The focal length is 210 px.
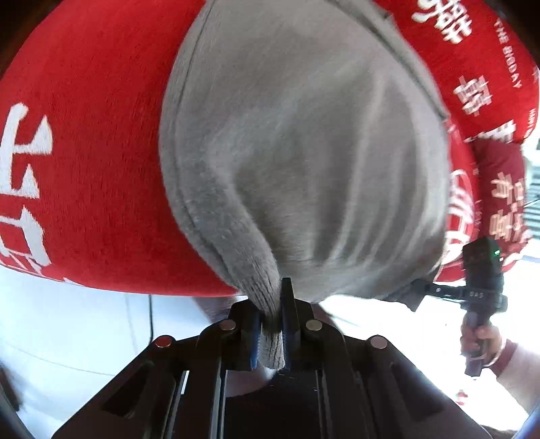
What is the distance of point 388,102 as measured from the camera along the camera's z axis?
0.550 ft

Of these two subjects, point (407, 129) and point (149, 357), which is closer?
point (149, 357)

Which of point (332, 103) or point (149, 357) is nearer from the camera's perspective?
point (149, 357)

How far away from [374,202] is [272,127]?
0.425 feet

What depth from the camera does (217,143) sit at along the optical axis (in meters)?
0.11

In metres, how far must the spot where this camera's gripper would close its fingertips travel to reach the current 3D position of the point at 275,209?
0.05

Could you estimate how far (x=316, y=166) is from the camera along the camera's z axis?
0.494ft

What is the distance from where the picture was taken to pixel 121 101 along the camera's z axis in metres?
0.09

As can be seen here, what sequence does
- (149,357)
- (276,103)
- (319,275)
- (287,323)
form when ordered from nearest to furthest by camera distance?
(149,357) < (287,323) < (276,103) < (319,275)

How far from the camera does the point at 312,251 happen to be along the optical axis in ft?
0.58

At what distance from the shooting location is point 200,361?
6.0 cm

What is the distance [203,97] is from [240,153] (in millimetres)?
44

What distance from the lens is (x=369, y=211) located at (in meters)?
0.19

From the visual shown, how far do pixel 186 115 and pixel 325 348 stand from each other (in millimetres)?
133

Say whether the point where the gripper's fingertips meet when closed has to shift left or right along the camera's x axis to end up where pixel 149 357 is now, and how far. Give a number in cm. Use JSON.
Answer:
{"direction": "left", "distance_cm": 4.8}

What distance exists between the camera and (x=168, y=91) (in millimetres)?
89

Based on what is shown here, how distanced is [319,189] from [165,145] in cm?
11.5

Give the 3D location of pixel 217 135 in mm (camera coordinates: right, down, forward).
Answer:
(-31, -55, 111)

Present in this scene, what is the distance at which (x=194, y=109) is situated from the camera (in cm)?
10.0

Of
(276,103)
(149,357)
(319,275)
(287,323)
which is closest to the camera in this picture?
(149,357)

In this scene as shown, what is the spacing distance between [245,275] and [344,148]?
12.7 cm

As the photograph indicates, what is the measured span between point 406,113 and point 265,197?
20.6 centimetres

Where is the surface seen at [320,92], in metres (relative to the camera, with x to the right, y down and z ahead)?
(0.038, -0.105, 0.132)

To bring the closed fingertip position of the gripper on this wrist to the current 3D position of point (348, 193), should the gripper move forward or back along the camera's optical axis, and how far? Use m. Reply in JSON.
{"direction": "forward", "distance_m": 0.039}

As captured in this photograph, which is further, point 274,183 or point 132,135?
point 274,183

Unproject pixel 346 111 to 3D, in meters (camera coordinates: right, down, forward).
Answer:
(0.063, -0.099, 0.146)

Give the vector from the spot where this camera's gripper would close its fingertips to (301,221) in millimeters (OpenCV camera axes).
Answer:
(24, -41, 31)
